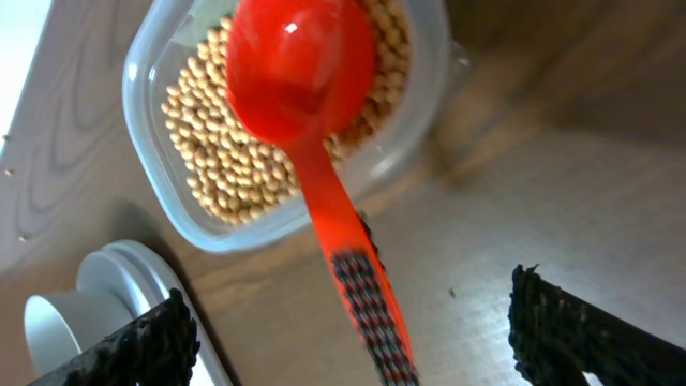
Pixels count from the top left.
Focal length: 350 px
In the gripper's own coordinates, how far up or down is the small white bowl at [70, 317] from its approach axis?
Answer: 12.2 cm down.
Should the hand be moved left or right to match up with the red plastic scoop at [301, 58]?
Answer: Left.
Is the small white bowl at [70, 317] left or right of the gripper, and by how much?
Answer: 20.3 cm to the left.
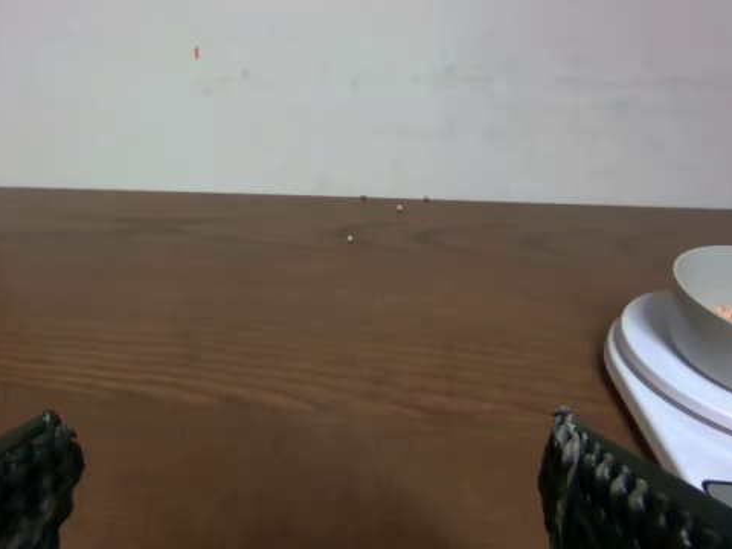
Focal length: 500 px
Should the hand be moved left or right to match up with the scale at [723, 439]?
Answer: Right.
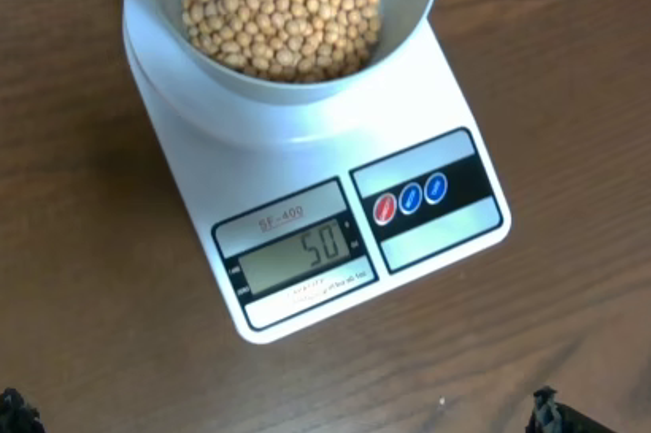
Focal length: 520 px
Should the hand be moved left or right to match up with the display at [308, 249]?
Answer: Right.
